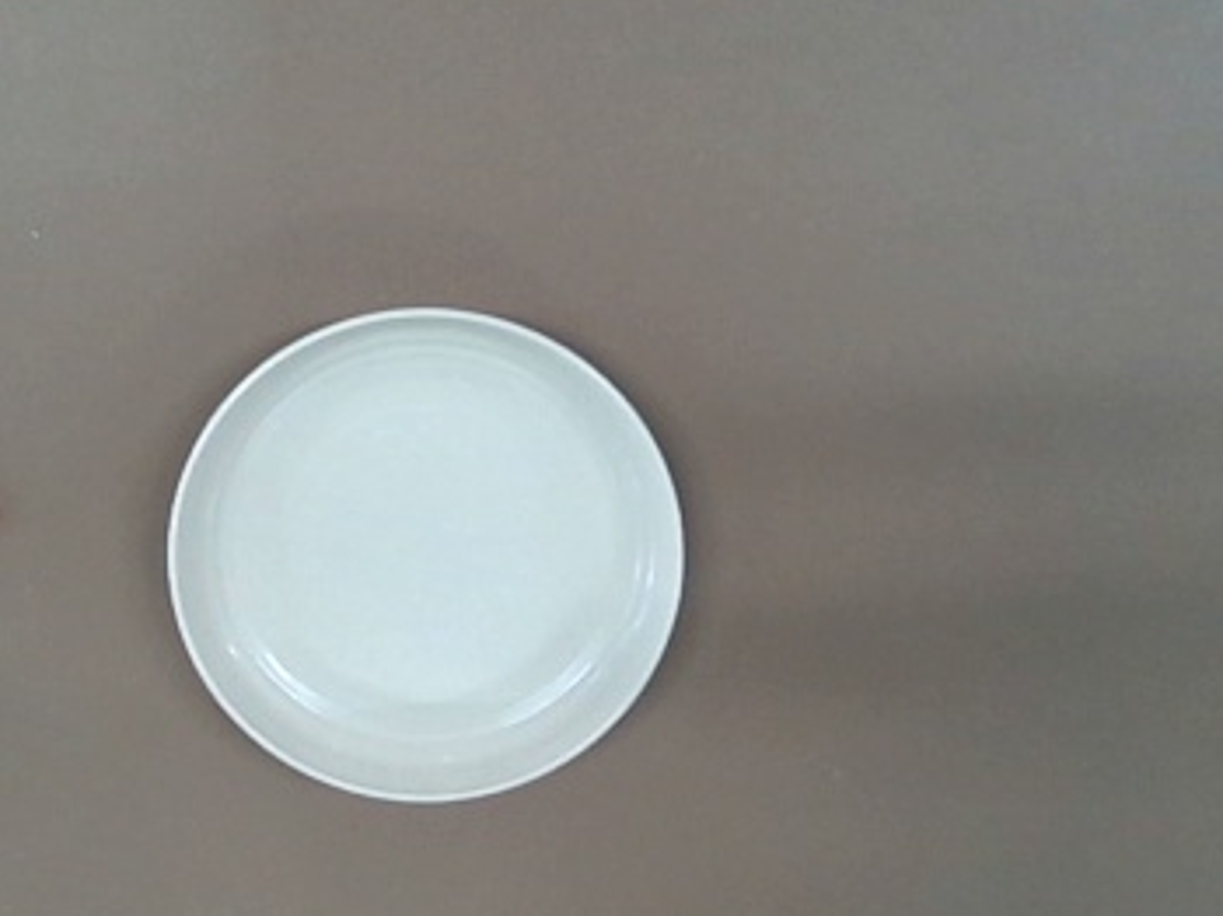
**Width of the beige plate please. A rough figure will do.**
200 millimeters

